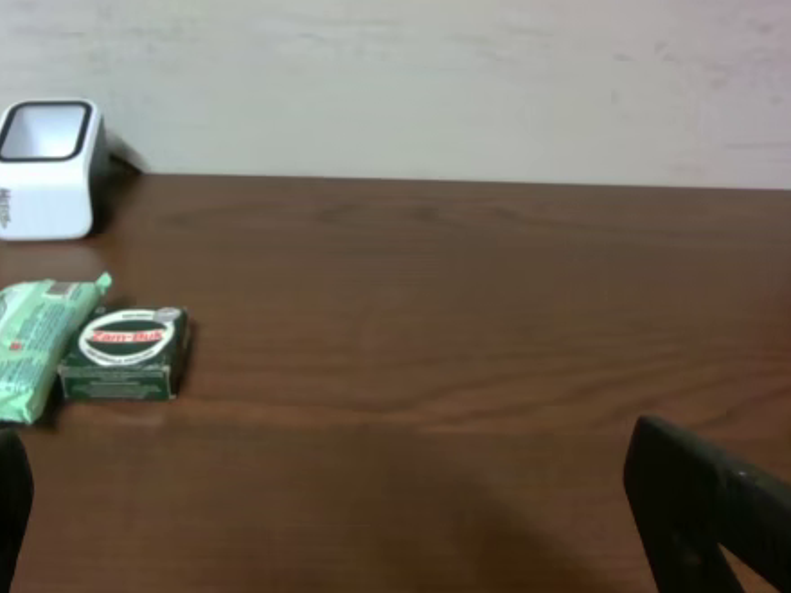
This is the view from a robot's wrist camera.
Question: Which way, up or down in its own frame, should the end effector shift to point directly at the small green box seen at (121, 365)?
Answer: Down

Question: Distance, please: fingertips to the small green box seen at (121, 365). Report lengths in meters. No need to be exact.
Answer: Around 0.25 m

